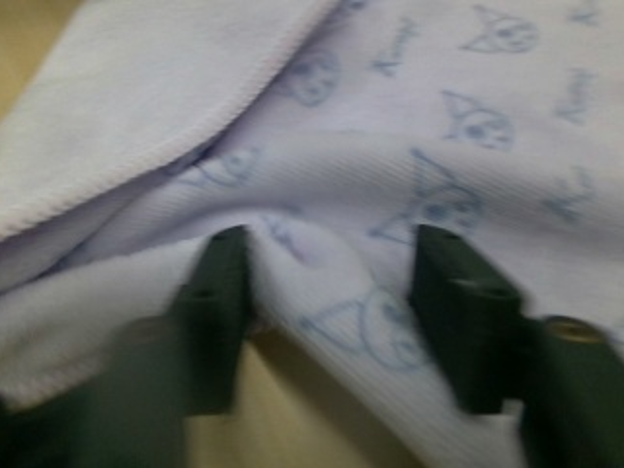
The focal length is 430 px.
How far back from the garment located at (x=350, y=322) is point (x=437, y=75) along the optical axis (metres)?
Approx. 0.070 m
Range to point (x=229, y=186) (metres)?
Approx. 0.116 m
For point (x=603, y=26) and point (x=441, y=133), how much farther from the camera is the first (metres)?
Approx. 0.036 m
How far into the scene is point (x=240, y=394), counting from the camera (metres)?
Approx. 0.097 m
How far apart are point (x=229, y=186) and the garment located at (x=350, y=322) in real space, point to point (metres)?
Approx. 0.050 m
